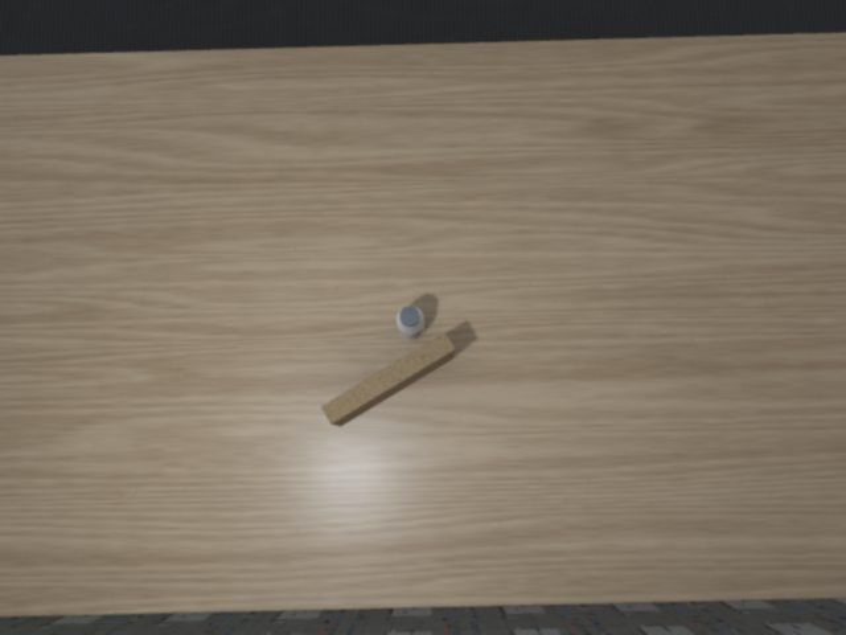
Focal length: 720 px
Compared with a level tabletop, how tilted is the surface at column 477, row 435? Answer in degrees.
0
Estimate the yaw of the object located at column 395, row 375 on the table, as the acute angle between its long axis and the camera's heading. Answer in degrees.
62
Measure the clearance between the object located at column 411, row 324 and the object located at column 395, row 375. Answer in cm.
2.9
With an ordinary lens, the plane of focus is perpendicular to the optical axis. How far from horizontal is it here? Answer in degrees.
10
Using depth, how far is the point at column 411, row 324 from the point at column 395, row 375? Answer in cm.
8.0
